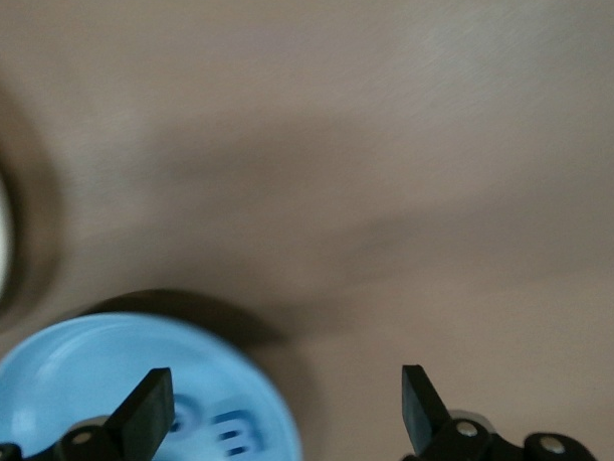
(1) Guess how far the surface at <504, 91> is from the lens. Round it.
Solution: About 0.19 m.
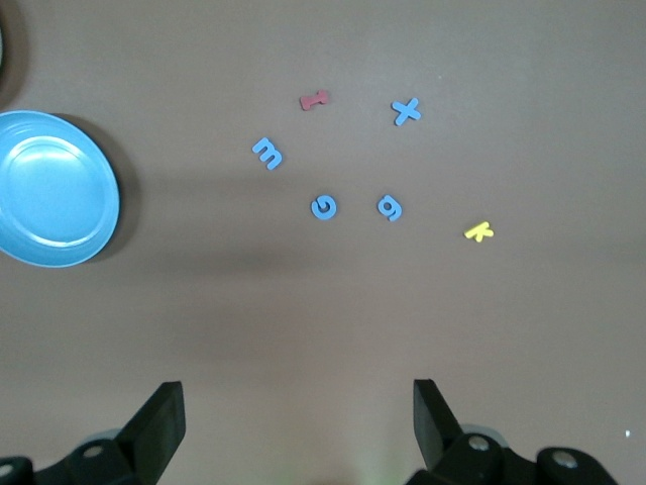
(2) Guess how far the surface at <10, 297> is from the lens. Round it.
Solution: About 0.56 m.
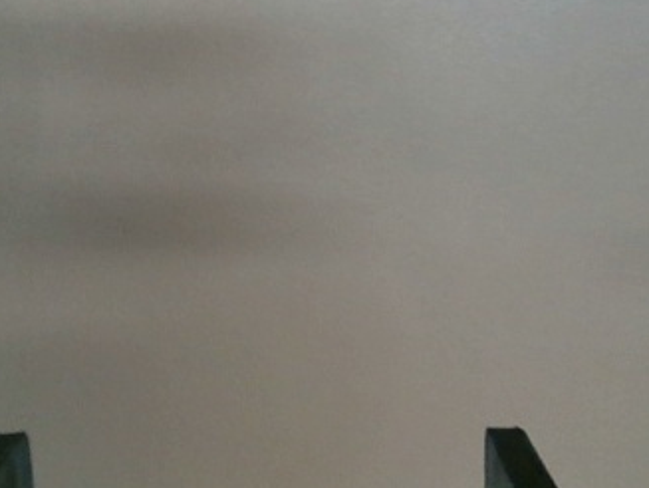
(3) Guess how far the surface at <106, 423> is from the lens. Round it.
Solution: About 0.46 m.
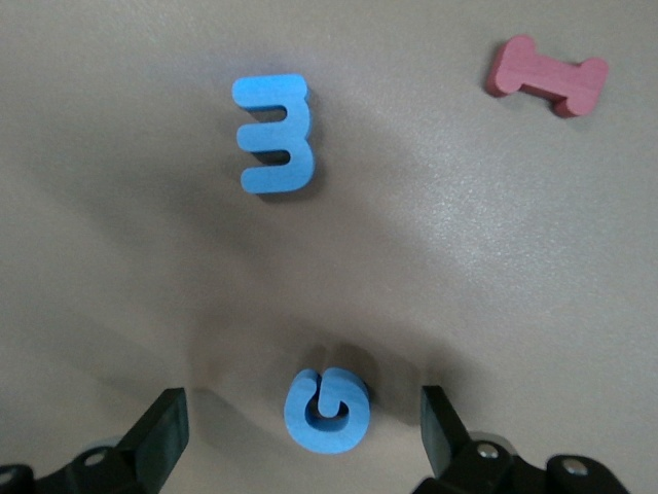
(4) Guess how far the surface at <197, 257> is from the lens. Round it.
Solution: About 0.14 m.
